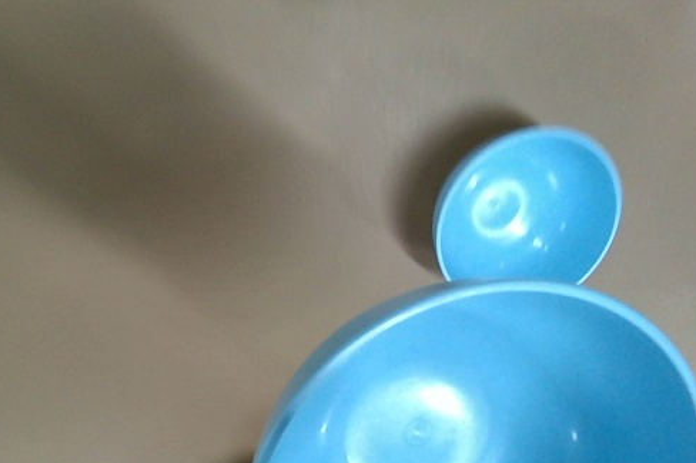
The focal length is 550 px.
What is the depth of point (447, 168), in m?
0.421
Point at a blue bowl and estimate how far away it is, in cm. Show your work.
Pixel: (528, 210)
Opposite edges: (438, 202), (621, 206)
Size in the image = sqrt((621 - 438)^2 + (206 - 202)^2) = 183 px
Physical size: about 13.3 cm
Distance = focal length * physical size / size in the image = 550 * 13.3 / 183 = 40.0 cm
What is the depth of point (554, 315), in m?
0.160
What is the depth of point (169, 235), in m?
0.420
